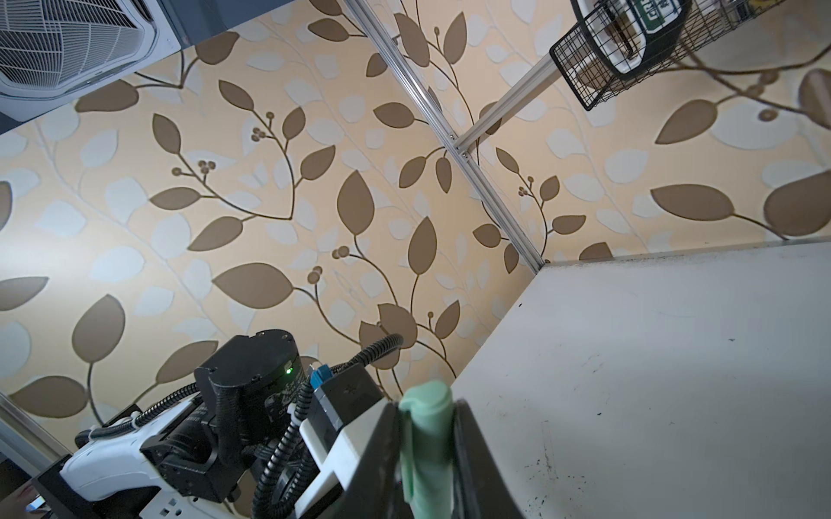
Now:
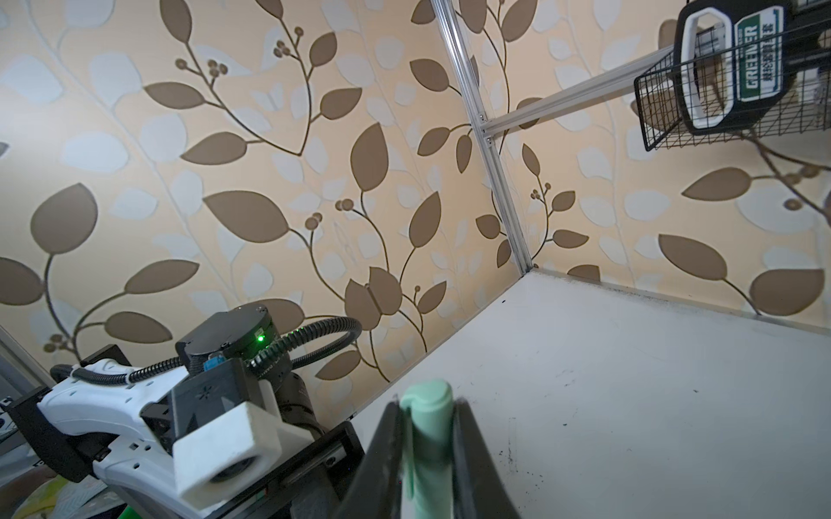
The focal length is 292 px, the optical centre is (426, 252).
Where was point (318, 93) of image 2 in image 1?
[296, 161]
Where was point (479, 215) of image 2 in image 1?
[475, 227]
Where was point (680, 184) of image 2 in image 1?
[649, 134]
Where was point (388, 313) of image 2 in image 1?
[407, 346]
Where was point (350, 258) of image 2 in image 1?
[357, 301]
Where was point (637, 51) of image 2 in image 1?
[562, 29]
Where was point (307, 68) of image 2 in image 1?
[283, 142]
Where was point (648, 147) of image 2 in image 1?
[587, 106]
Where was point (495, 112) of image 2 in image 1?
[462, 128]
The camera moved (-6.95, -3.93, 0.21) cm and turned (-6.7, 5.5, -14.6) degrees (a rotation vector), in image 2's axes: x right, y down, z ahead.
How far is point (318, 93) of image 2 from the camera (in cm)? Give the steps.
Match in image 1: (296, 161)
Lens distortion: small, but non-square pixels can throw off triangulation
Depth ≈ 64.0 cm
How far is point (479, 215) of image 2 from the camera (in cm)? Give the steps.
Match in image 1: (475, 227)
Lens distortion: small
With the camera's turn undone = (475, 227) rotated by (6.7, -5.5, 14.6) degrees = (456, 203)
Disparity in x = 456 − 479 = -23 px
Pixels from centre = 456 − 426 = 30 px
Depth = (focal length × move right − pixels from centre × move ahead) ÷ disparity = (292 × (-6.95) − 30 × 0.21) ÷ (-23) = (-2029.4 − 6.3) ÷ (-23) = -2035.7 ÷ (-23) = 88.5 cm
